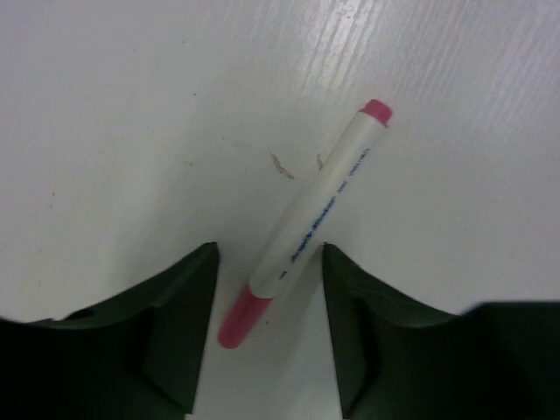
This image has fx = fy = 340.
Q1. Say the depth of the surface at 384,108.
A) 0.132 m
B) 0.270 m
A1. A

Q2. Distance, the surface at 384,108 to the surface at 504,55?
A) 0.028 m
B) 0.080 m
C) 0.048 m
D) 0.017 m
A2. C

Q3. Checking: how far is the surface at 277,283 from my camera right now?
A) 0.090 m
B) 0.150 m
C) 0.247 m
A3. B

